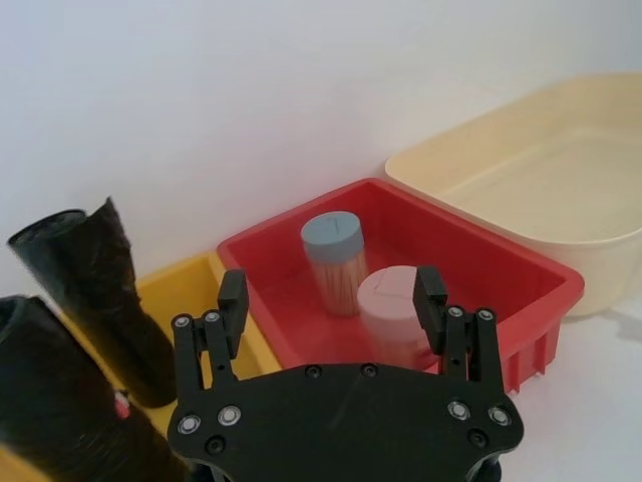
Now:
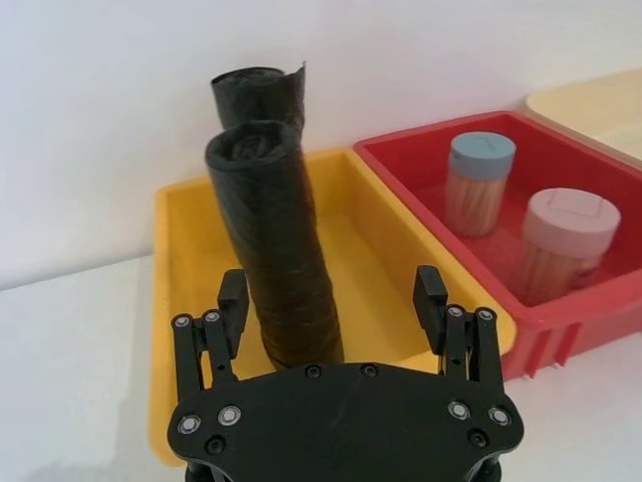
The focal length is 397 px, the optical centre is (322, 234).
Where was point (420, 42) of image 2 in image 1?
[260, 137]
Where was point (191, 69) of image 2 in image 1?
[21, 214]
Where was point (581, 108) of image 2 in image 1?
[445, 158]
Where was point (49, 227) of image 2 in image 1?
out of view
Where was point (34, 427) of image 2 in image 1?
out of view
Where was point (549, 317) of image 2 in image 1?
hidden
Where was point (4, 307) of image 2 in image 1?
out of view
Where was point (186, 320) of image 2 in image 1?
on the gripper
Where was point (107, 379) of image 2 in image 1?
out of view
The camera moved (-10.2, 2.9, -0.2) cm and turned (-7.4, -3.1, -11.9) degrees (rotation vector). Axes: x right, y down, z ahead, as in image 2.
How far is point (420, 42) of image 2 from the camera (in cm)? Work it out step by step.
In image 1: (260, 137)
Lens distortion: small
With the camera's turn undone = (260, 137) rotated by (7.4, 3.1, 11.9) degrees = (307, 73)
Parallax in x = 307 - 420 = -113 px
Pixels from centre = 307 - 322 = -15 px
Depth = (focal length · move right - pixels from centre · move ahead) / parallax = (397 · (-10.2) - (-15) · (-0.2)) / (-113) = (-4049.4 - 3) / (-113) = -4052.4 / (-113) = 35.9 cm
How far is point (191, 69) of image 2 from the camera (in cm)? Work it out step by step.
In image 1: (21, 214)
Lens distortion: small
With the camera's turn undone = (21, 214) rotated by (7.4, 3.1, 11.9) degrees = (62, 105)
Parallax in x = 62 - 191 = -129 px
Pixels from centre = 62 - 322 = -260 px
Depth = (focal length · move right - pixels from centre · move ahead) / parallax = (397 · (-10.2) - (-260) · (-0.2)) / (-129) = (-4049.4 - 52) / (-129) = -4101.4 / (-129) = 31.8 cm
